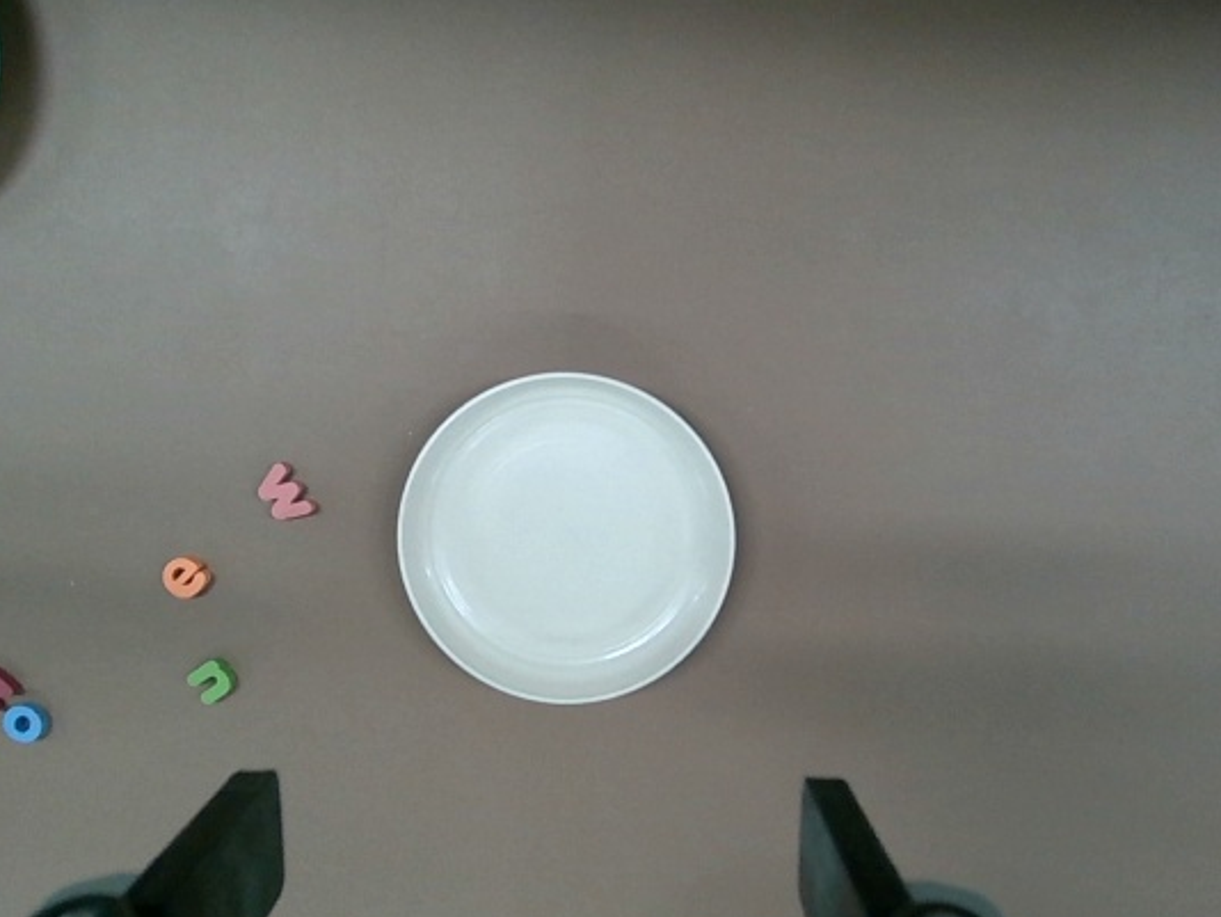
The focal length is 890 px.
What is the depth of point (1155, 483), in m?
0.529
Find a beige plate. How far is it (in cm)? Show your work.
Pixel: (568, 536)
Opposite edges: (396, 539), (735, 539)
Size in pixels = 735 - 396 = 339 px
Actual size ≈ 19.9 cm
Distance = focal length × actual size / size in pixels = 890 × 19.9 / 339 = 52.2 cm
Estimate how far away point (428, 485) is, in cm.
52.4
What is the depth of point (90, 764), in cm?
57.6
